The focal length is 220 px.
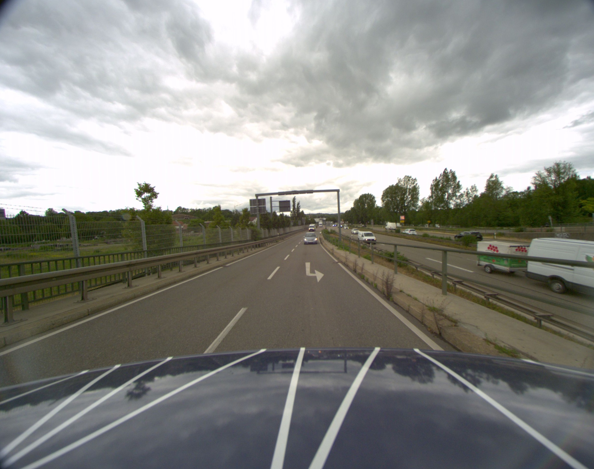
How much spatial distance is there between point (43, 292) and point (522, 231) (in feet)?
195

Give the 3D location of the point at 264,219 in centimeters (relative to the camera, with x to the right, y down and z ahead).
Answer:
(-509, -236, 3470)

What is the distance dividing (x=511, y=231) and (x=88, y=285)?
6075 centimetres

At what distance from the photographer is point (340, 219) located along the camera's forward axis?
29.9 meters

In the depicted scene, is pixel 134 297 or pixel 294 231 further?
pixel 294 231

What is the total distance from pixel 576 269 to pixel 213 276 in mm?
16645

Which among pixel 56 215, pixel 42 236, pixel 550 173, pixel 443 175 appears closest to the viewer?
pixel 42 236

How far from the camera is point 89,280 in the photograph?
213 inches

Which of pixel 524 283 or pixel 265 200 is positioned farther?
pixel 265 200

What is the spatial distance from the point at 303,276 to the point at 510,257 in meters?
13.6

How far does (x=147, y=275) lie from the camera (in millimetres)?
8545

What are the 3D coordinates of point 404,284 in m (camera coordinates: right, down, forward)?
(3.07, 1.45, 6.26)

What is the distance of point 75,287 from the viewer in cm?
503

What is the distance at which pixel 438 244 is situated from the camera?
31.1 meters

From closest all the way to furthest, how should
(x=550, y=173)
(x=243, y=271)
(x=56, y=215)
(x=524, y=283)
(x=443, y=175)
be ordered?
(x=56, y=215) → (x=243, y=271) → (x=524, y=283) → (x=550, y=173) → (x=443, y=175)

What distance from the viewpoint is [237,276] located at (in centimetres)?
932

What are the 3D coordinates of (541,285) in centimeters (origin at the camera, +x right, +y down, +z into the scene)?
(1399, 292, 1230)

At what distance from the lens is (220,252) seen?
13.4 meters

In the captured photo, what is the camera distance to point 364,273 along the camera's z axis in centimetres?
809

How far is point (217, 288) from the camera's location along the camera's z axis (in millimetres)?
7403

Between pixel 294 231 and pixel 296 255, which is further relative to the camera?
pixel 294 231

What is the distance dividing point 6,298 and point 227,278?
219 inches

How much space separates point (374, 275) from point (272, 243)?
25.0 meters
